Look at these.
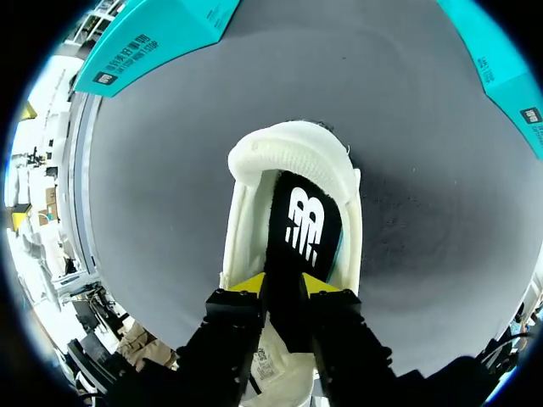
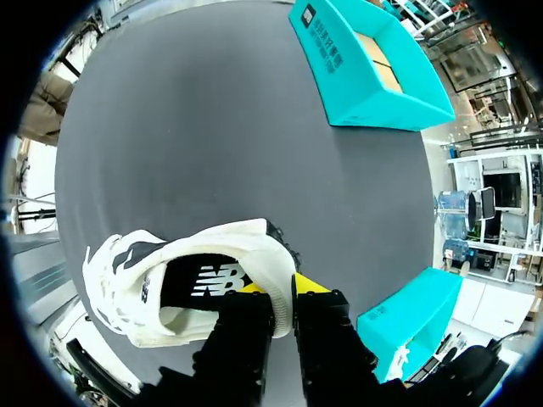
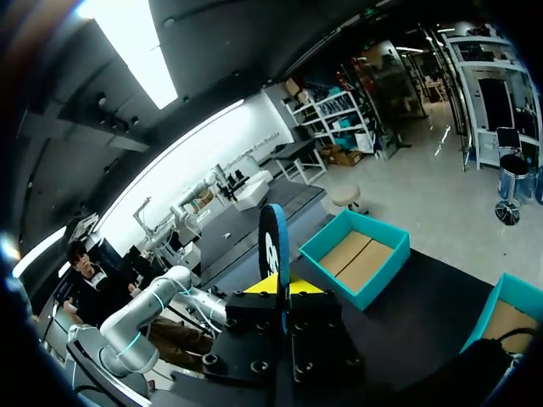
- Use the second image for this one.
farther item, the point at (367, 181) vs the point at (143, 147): The point at (367, 181)
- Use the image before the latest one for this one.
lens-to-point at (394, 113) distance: 0.235 metres
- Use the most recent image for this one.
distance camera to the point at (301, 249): 0.779 metres
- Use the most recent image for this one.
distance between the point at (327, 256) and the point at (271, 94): 4.854 metres
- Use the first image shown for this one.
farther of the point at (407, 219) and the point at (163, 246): The point at (163, 246)
